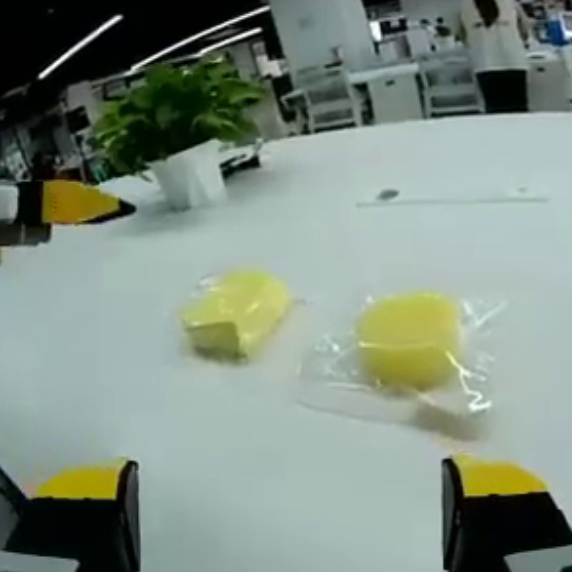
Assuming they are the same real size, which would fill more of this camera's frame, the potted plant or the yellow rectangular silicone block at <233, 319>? the yellow rectangular silicone block
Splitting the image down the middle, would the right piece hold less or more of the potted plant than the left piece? less
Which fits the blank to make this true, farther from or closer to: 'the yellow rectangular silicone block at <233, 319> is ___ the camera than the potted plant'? closer to
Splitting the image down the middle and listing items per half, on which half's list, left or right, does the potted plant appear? left
